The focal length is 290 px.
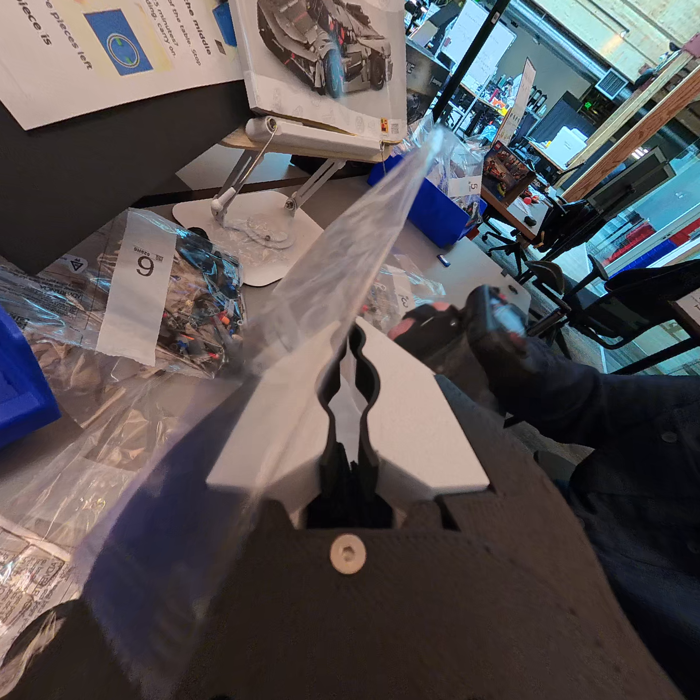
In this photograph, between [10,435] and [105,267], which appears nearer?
[10,435]

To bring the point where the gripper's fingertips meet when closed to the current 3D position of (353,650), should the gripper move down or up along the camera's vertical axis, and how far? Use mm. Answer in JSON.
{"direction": "down", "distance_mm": 56}

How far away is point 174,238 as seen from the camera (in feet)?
0.972

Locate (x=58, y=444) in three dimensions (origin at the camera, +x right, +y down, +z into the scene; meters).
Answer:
(-0.215, 0.070, 0.216)

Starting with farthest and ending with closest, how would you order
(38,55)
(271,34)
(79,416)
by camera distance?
(271,34) → (79,416) → (38,55)

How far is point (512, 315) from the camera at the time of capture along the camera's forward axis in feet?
0.668

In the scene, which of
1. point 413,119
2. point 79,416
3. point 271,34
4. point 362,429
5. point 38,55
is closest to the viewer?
point 362,429

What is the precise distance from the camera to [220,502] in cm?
6.1

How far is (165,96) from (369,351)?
267 mm

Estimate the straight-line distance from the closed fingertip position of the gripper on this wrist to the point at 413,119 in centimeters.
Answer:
86.5

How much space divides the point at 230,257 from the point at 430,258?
48.8 centimetres

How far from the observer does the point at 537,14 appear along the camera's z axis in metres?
4.776

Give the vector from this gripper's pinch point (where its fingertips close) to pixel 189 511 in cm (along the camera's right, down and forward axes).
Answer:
(-3.2, 4.8, -9.3)

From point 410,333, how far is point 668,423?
0.389 m

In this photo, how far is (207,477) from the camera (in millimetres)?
65

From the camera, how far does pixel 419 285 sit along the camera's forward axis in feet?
1.958

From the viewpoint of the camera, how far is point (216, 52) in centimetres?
23.8

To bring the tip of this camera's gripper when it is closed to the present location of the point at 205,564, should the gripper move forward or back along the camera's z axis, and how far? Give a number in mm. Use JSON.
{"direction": "back", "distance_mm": 103}

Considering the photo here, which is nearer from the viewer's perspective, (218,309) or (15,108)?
(15,108)

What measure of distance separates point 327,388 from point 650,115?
4580 mm

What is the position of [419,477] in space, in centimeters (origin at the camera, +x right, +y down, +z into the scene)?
(1.5, 2.8, 6.5)

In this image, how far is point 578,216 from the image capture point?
2.494m

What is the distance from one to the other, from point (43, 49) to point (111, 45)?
0.124ft

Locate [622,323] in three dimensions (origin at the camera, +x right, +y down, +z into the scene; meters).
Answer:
(1.817, -0.178, 1.956)

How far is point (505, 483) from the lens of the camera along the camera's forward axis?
6.4 centimetres

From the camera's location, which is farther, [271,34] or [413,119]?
[413,119]

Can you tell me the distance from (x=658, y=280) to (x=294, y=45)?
2.222m
